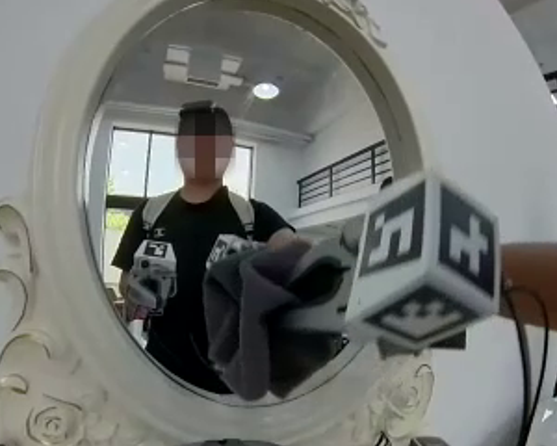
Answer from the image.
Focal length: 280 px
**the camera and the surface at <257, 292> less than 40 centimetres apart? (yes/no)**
yes

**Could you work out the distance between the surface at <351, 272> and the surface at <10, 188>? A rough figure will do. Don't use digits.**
thirty-two centimetres

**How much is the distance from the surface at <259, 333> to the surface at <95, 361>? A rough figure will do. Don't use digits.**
seventeen centimetres

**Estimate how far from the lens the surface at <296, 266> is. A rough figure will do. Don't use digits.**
twenty-nine centimetres

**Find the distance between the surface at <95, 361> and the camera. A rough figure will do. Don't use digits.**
twenty-one centimetres

